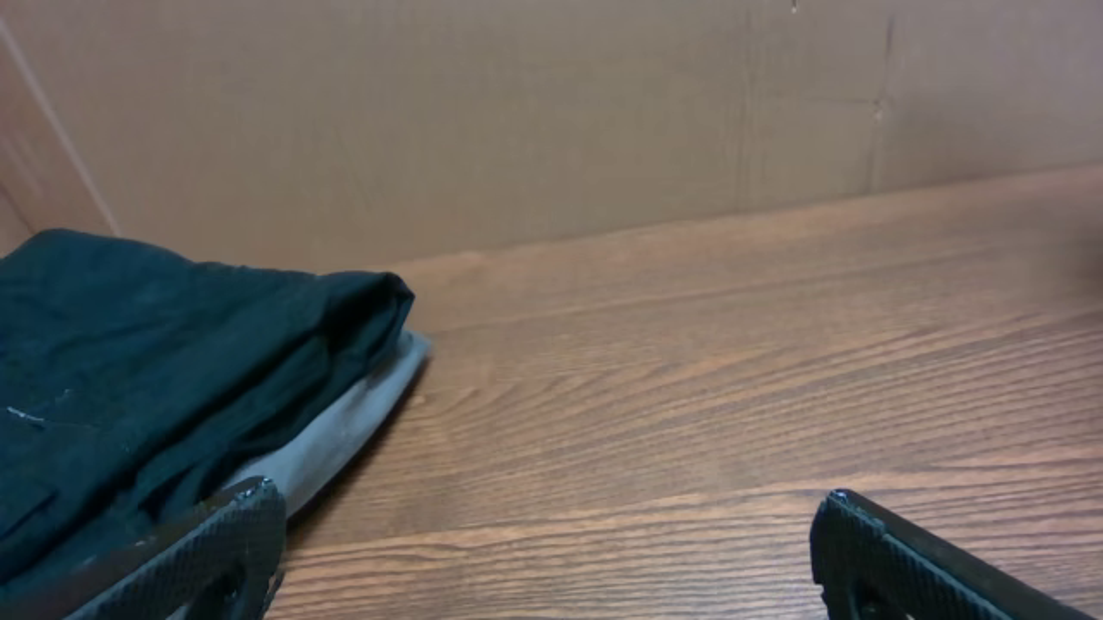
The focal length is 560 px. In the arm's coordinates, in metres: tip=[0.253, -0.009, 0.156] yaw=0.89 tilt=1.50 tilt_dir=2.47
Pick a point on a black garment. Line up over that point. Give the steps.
Black garment: at (155, 360)
Where the gripper would land: below the picture
Offset right in the picture ≈ -0.227 m
Offset up in the picture ≈ 0.185 m
Picture right, in the arm's axes = (cos(yaw), sin(yaw)) = (cos(0.89), sin(0.89)) = (0.629, 0.777)
Picture up, in the arm's axes = (-sin(yaw), cos(yaw)) = (-0.777, 0.629)
Move = offset right × picture right + offset up × picture up = -0.227 × (0.629, 0.777) + 0.185 × (-0.777, 0.629) = (-0.287, -0.060) m
New position = tip + move = (0.253, -0.009) + (-0.287, -0.060) = (-0.034, -0.069) m
Distance to move = √((-0.287)² + (-0.060)²) = 0.293 m
Lined up already (within 0.02 m)? 0.293 ≥ 0.02, so no
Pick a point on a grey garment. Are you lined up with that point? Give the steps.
Grey garment: at (361, 422)
Where the gripper would land: below the picture
Offset right in the picture ≈ -0.131 m
Offset up in the picture ≈ 0.191 m
Picture right, in the arm's axes = (cos(yaw), sin(yaw)) = (cos(0.89), sin(0.89)) = (0.629, 0.777)
Picture up, in the arm's axes = (-sin(yaw), cos(yaw)) = (-0.777, 0.629)
Move = offset right × picture right + offset up × picture up = -0.131 × (0.629, 0.777) + 0.191 × (-0.777, 0.629) = (-0.231, 0.018) m
New position = tip + move = (0.253, -0.009) + (-0.231, 0.018) = (0.022, 0.009) m
Distance to move = √((-0.231)² + 0.018²) = 0.232 m
Lined up (within 0.02 m)? 0.232 ≥ 0.02, so no
